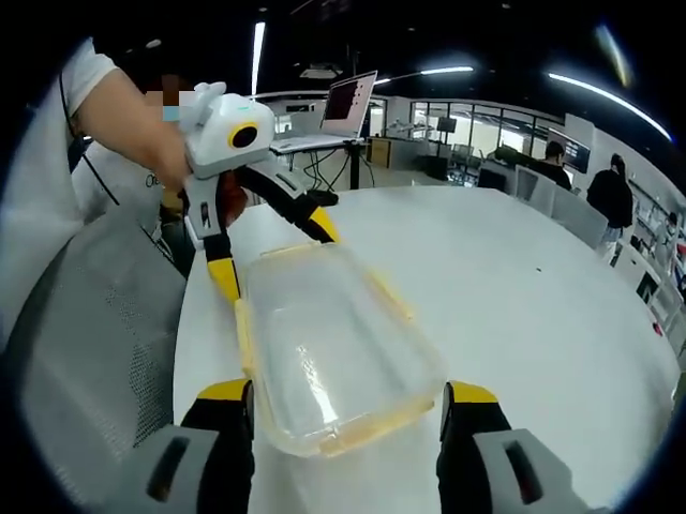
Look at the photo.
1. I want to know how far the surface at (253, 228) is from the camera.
Roughly 42.4 centimetres.
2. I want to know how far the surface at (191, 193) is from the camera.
Roughly 15.7 centimetres.
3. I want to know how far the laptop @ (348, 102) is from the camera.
Roughly 59.9 centimetres.
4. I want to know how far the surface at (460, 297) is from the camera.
Roughly 27.2 centimetres.
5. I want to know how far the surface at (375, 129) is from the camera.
Roughly 542.2 centimetres.
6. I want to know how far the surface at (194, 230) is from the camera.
Roughly 15.7 centimetres.
